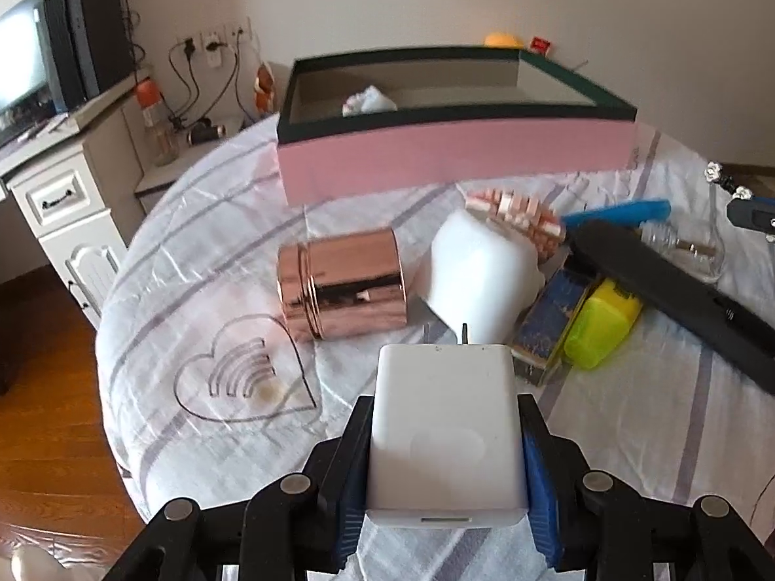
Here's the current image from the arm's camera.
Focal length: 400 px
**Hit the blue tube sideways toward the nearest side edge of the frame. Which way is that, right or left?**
Right.

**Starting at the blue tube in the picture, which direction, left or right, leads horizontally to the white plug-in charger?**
Left.

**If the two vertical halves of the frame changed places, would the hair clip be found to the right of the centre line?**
No.

